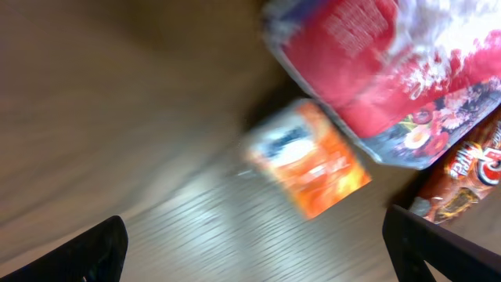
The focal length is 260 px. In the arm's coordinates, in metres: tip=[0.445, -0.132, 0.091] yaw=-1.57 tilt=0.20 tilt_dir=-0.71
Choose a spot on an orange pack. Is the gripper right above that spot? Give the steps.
Orange pack: at (298, 149)
Spot straight below the gripper: (231, 152)
Error right in the picture ≈ 0.039 m
Error up in the picture ≈ 0.012 m
Picture right, in the arm's axes = (cos(yaw), sin(yaw)) = (cos(-1.57), sin(-1.57)) = (0.001, -1.000)
Picture up, in the arm's axes = (-sin(yaw), cos(yaw)) = (1.000, 0.001)
Move = error right × picture right + error up × picture up = 0.039 × (0.001, -1.000) + 0.012 × (1.000, 0.001) = (0.012, -0.039) m
New position = tip + move = (0.445, -0.132) + (0.012, -0.039) = (0.457, -0.171) m
Distance to move = √(0.012² + (-0.039)²) = 0.041 m
Lined up (within 0.02 m)? 0.041 ≥ 0.02, so no
